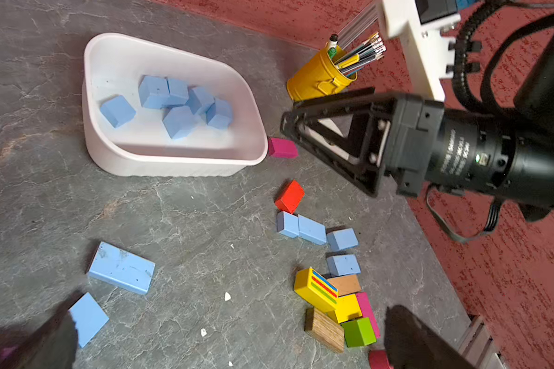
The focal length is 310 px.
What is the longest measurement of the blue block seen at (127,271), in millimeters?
Approximately 59 millimeters
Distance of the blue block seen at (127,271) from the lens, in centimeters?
Approximately 31.1 centimeters
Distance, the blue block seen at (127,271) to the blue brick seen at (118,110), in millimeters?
Approximately 179 millimeters
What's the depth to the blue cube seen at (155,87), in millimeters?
Approximately 422 millimeters
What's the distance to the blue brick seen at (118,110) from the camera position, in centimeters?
Approximately 38.7 centimeters
